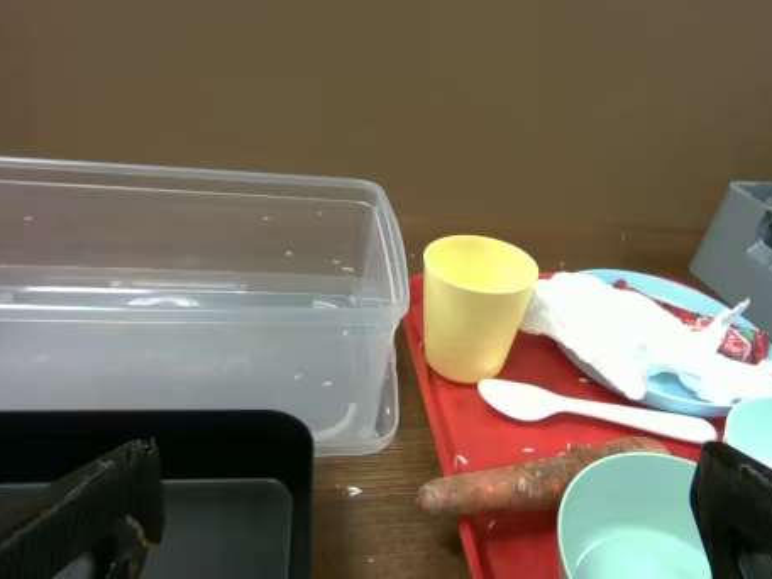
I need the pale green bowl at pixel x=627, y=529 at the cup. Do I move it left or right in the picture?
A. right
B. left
B. left
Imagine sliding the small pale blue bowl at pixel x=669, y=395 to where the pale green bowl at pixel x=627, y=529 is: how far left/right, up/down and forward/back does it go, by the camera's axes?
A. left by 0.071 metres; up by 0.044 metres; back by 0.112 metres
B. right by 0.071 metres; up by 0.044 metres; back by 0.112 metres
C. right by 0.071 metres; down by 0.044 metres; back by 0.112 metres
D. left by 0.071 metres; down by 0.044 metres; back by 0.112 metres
D. left by 0.071 metres; down by 0.044 metres; back by 0.112 metres
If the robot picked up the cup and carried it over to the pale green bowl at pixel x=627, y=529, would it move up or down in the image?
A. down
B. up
A. down
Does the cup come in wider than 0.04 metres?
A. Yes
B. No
A. Yes
